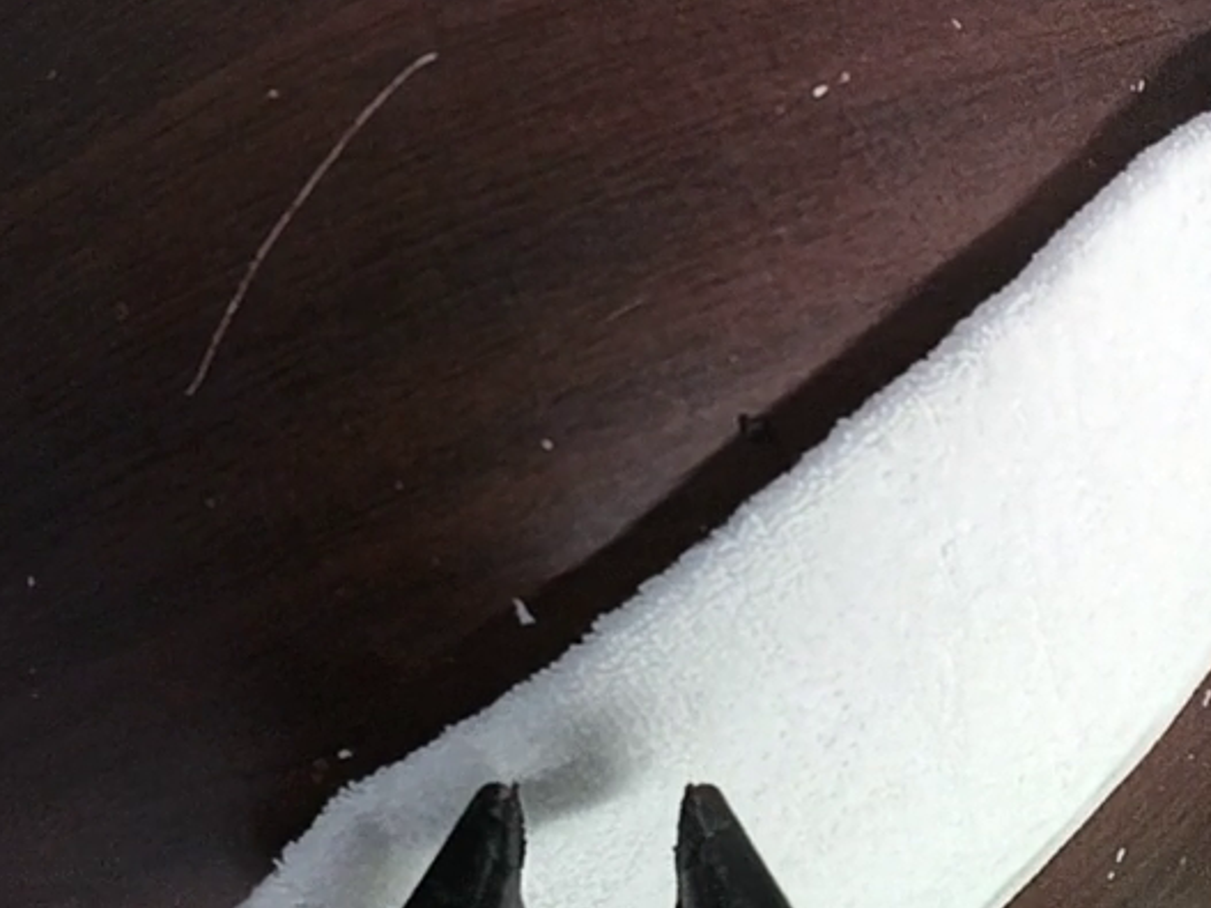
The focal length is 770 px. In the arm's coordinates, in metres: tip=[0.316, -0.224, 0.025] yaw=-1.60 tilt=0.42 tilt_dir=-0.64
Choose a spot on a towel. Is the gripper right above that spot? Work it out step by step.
Towel: pixel (945, 633)
Spot straight below the gripper: (571, 765)
Error right in the image ≈ 0.070 m
Error up in the image ≈ 0.012 m
Image right, in the arm's axes = (cos(yaw), sin(yaw)) = (cos(-1.60), sin(-1.60)) = (-0.029, -1.000)
Image up, in the arm's axes = (-sin(yaw), cos(yaw)) = (1.000, -0.029)
Move = error right × image right + error up × image up = 0.070 × (-0.029, -1.000) + 0.012 × (1.000, -0.029) = (0.010, -0.070) m
New position = tip + move = (0.316, -0.224) + (0.010, -0.070) = (0.326, -0.294) m
Length of the move = √(0.010² + (-0.070)²) = 0.071 m
Lined up (within 0.02 m)? 0.071 ≥ 0.02, so no
